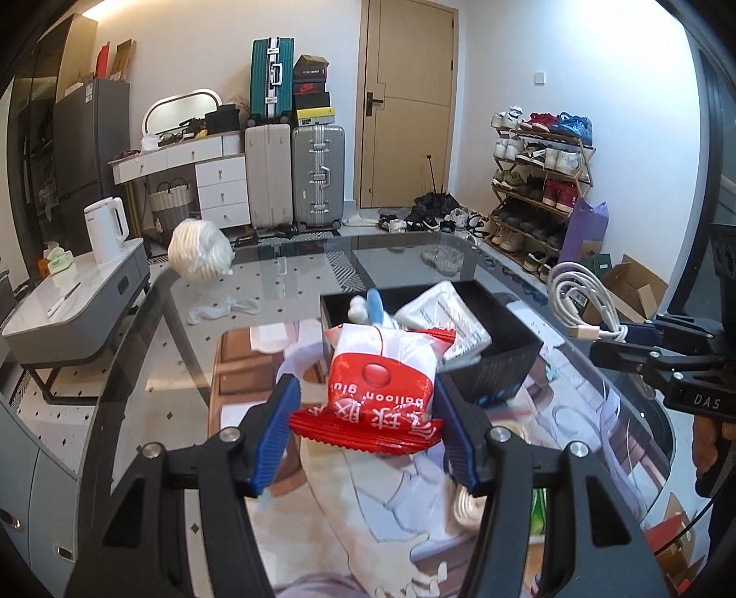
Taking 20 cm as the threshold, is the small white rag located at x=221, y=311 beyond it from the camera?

yes

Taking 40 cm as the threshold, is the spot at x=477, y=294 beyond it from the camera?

no

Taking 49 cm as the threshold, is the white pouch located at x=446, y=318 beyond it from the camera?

no

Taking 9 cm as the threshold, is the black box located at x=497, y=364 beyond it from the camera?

yes

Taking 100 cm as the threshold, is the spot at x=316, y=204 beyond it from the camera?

yes

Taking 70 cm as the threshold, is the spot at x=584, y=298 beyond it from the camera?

yes

